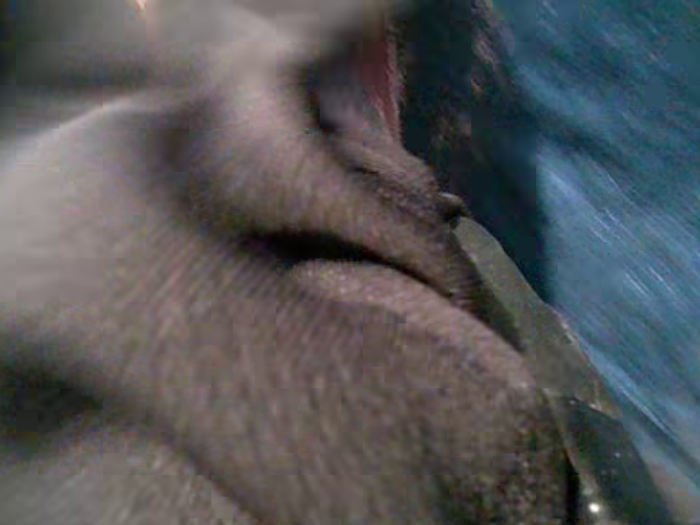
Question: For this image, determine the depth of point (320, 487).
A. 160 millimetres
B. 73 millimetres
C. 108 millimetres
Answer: B.

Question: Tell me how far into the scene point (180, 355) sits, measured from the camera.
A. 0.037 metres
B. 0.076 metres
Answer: B.

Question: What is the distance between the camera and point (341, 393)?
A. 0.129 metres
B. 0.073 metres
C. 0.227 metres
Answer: B.

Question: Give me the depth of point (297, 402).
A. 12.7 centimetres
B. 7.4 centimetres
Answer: B.

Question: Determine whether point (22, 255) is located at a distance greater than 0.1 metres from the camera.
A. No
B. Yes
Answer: A.

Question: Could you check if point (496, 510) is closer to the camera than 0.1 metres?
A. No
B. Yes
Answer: B.

